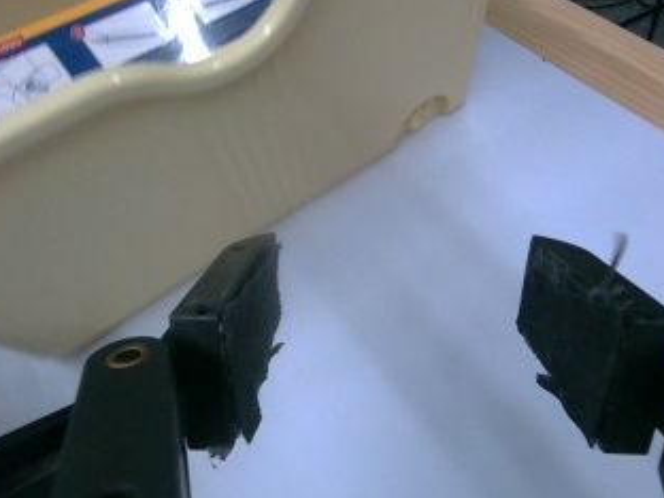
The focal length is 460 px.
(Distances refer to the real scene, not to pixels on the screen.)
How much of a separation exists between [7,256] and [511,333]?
0.816 feet

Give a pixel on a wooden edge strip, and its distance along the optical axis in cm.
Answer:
[650,94], 34.0 cm

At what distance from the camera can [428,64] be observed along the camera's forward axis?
0.277 metres

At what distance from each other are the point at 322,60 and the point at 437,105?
0.126 meters

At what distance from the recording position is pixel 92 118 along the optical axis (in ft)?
0.573

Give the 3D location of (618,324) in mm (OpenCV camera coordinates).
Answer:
(43, 11, 68)

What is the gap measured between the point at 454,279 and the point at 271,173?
12.5 centimetres

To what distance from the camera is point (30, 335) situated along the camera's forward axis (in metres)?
0.249

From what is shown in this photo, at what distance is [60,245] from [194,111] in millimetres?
87

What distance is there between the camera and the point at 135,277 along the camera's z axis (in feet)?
0.874

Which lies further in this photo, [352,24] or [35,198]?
[352,24]

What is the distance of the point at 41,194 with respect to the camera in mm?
188

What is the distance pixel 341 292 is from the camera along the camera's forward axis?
283 millimetres

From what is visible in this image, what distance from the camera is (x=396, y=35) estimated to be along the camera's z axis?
0.791 feet

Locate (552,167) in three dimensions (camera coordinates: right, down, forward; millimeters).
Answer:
(150, -56, 306)

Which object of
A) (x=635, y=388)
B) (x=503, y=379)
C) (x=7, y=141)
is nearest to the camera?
(x=635, y=388)

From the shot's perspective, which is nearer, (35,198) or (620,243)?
(35,198)

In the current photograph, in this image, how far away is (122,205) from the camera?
219 mm
